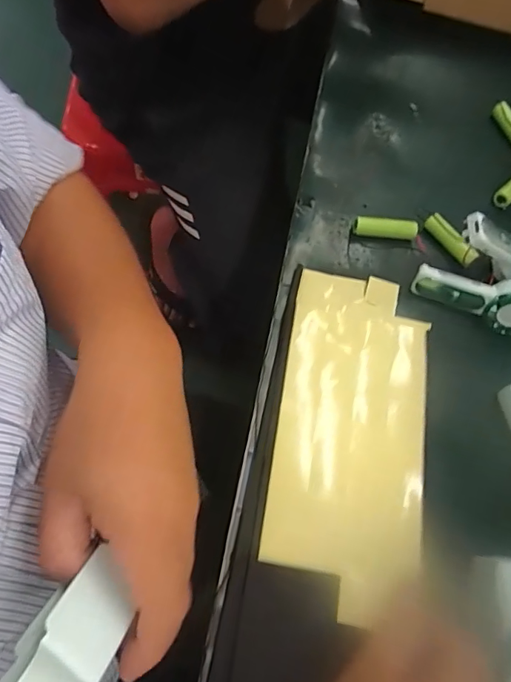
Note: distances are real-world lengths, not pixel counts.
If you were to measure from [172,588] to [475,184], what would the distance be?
399mm

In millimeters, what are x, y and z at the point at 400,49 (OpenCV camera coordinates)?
(148, -297, 486)

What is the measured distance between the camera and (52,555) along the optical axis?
212 millimetres

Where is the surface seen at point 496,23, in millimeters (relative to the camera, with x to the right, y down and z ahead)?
(234, -308, 463)

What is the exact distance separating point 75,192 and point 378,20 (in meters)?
0.36

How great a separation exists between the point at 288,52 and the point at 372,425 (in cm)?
43.9

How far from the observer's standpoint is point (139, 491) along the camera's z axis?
20.7 cm

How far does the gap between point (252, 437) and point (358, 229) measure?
187mm

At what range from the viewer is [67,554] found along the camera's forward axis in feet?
0.70

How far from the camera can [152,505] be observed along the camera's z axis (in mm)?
207

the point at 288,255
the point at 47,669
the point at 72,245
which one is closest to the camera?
the point at 47,669

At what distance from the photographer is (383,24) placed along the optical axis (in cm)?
47.7

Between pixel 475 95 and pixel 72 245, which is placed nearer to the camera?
pixel 72 245

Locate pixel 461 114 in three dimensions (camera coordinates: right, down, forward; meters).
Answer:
(0.196, -0.214, 0.452)

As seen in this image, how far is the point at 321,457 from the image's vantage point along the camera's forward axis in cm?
32.4

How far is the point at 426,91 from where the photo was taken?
0.46 m

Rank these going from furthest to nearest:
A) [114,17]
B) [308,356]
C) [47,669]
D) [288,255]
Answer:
[114,17]
[288,255]
[308,356]
[47,669]

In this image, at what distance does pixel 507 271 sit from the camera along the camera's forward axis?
370mm

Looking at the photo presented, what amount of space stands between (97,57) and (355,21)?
29.2cm

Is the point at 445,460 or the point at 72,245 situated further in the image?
the point at 445,460

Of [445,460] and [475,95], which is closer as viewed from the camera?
[445,460]

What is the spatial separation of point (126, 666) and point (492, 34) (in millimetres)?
589

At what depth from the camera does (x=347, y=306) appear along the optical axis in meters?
0.36
